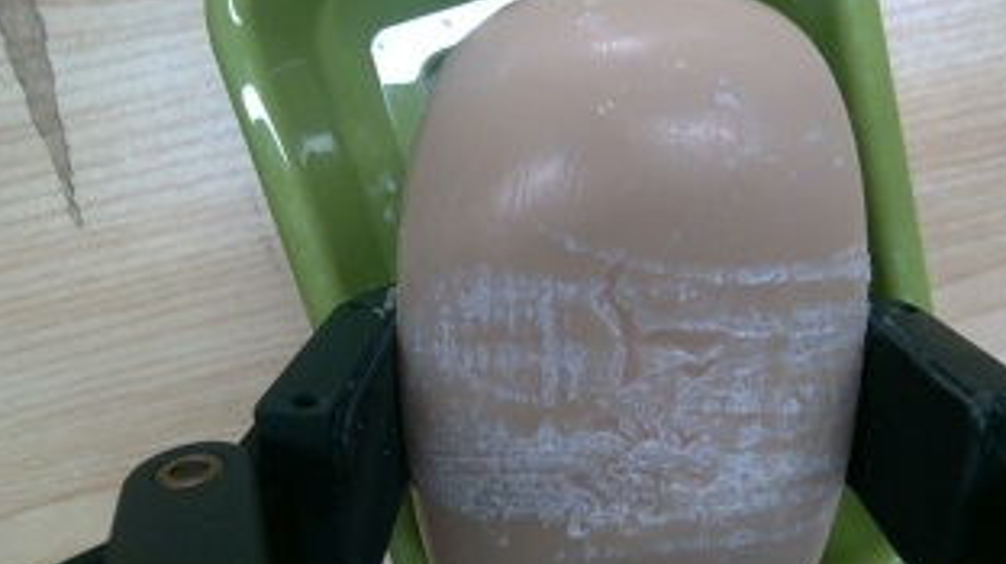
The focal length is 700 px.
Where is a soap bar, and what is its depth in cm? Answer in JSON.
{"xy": [633, 259], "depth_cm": 6.4}
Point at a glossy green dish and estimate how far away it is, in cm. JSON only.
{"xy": [340, 14], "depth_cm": 12.3}
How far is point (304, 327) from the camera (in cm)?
14.4
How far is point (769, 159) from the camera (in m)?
0.065
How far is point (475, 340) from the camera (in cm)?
6.7
